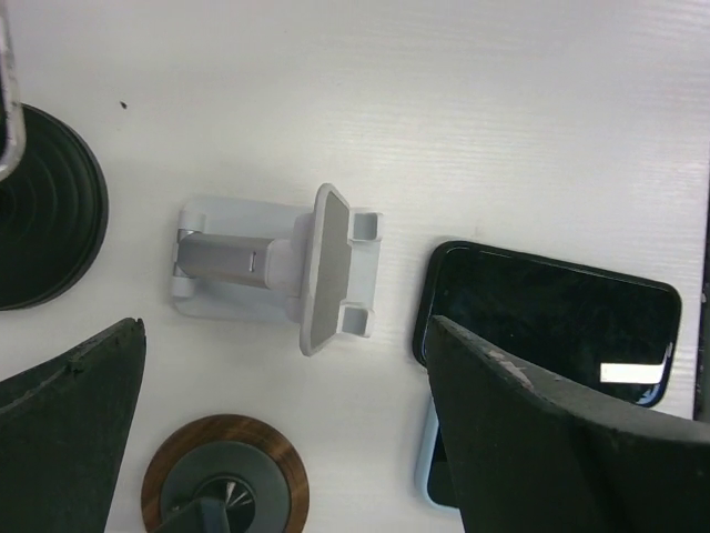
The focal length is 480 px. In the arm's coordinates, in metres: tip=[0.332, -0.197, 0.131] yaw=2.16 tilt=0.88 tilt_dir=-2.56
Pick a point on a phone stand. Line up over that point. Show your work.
Phone stand: at (274, 263)
Spot straight below the gripper: (282, 301)
Offset right in the picture: about -0.003 m
Offset up in the picture: about 0.020 m
Picture right, in the arm's axes = (cos(yaw), sin(yaw)) = (cos(2.16), sin(2.16)) = (-0.556, 0.831)
Picture up, in the arm's axes = (-sin(yaw), cos(yaw)) = (-0.831, -0.556)
Move = offset right * picture right + offset up * picture up = -0.003 * (-0.556, 0.831) + 0.020 * (-0.831, -0.556) = (-0.015, -0.014) m
New position = tip + move = (0.332, -0.197) + (-0.015, -0.014) = (0.317, -0.211) m
Distance to move = sqrt((-0.015)^2 + (-0.014)^2) = 0.021 m
Already lined up (within 0.02 m)? 0.021 >= 0.02, so no
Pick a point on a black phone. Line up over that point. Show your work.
Black phone: at (585, 319)
Spot straight below the gripper: (282, 301)
Offset right in the picture: about 0.173 m
Offset up in the picture: about -0.011 m
Picture right, in the arm's axes = (cos(yaw), sin(yaw)) = (cos(2.16), sin(2.16)) = (-0.556, 0.831)
Picture up, in the arm's axes = (-sin(yaw), cos(yaw)) = (-0.831, -0.556)
Move = offset right * picture right + offset up * picture up = 0.173 * (-0.556, 0.831) + (-0.011) * (-0.831, -0.556) = (-0.087, 0.150) m
New position = tip + move = (0.332, -0.197) + (-0.087, 0.150) = (0.245, -0.047) m
Distance to move = sqrt((-0.087)^2 + 0.150^2) = 0.173 m
Already lined up (within 0.02 m)? 0.173 >= 0.02, so no
